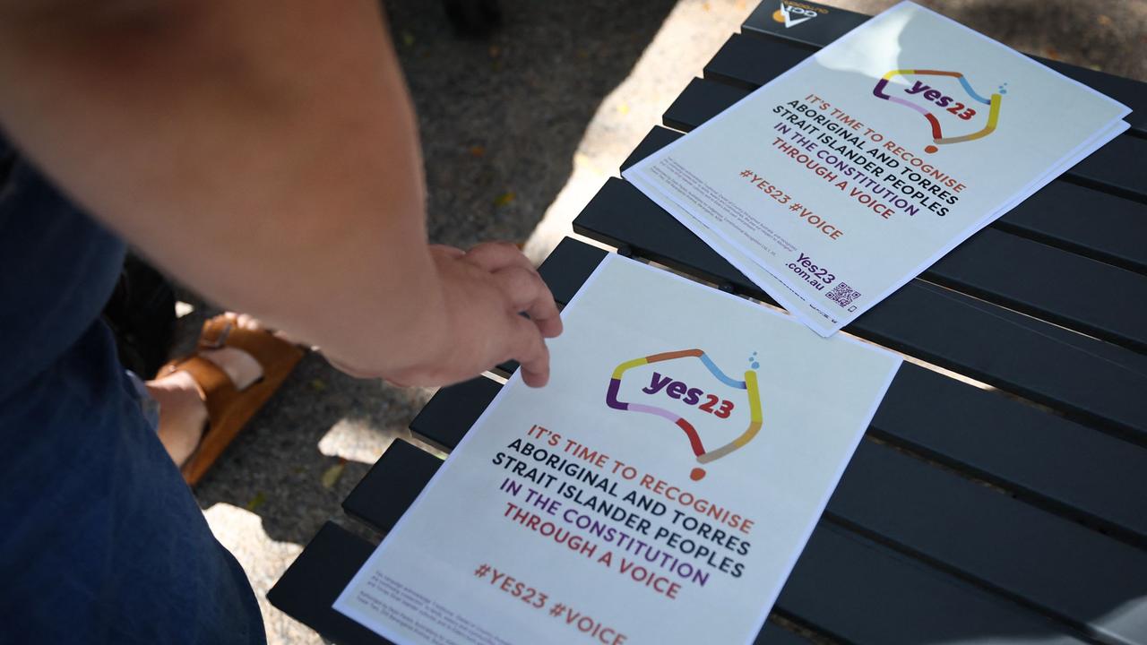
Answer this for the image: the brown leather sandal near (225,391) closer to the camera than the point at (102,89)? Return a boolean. false
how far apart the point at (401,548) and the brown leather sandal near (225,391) 612 millimetres
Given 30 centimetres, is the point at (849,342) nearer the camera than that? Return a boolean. false
